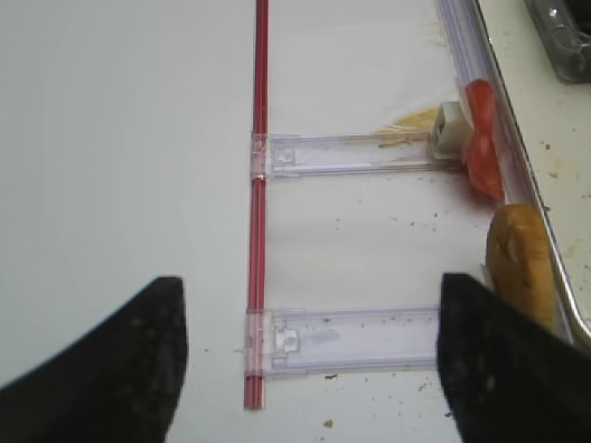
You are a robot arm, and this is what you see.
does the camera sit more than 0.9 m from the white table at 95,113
Nope.
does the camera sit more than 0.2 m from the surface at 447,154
Yep.
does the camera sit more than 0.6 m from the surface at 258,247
Nope.
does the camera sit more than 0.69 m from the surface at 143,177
Nope.
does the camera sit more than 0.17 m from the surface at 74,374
Nope.
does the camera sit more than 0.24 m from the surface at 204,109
Yep.
